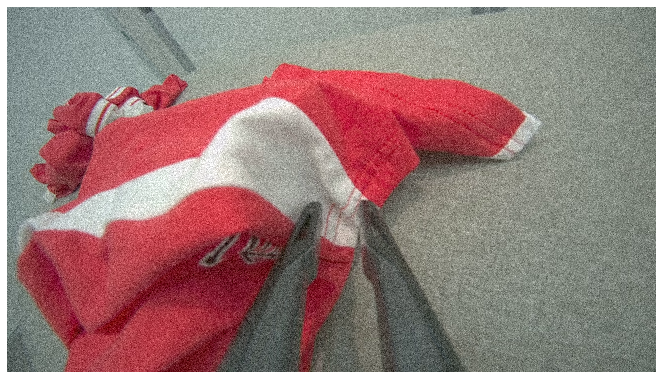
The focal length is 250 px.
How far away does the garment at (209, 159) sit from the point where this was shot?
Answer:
66 mm.
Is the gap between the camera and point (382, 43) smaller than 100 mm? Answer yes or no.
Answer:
No.
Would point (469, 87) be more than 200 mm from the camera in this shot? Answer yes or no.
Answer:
No.
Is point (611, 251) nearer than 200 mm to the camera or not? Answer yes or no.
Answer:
Yes.
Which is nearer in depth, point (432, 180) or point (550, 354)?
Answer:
Point (550, 354).
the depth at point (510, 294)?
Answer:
85 mm.
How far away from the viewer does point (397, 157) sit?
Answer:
103 mm.
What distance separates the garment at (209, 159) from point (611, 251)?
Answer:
132 mm.
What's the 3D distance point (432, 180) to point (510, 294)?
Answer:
56 mm.
